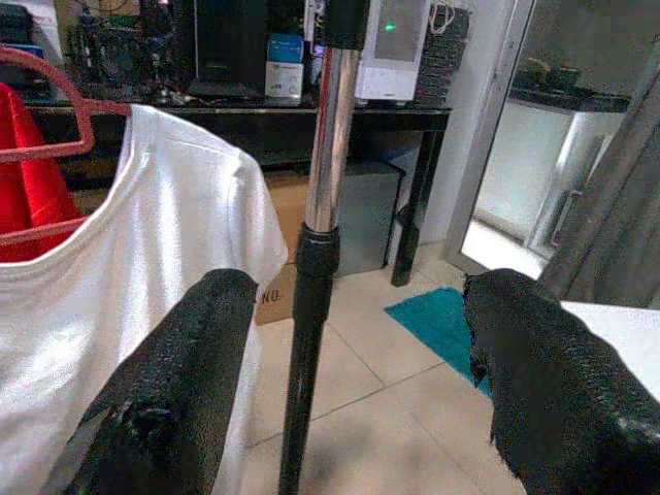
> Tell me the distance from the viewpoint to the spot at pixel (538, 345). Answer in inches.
3 inches
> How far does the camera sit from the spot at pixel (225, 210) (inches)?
15 inches
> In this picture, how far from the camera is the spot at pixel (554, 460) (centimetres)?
7 centimetres
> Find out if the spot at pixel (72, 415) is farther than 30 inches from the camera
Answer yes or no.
no
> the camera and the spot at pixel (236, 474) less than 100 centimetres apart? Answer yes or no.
yes
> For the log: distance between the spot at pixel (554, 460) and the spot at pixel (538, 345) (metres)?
0.02 metres
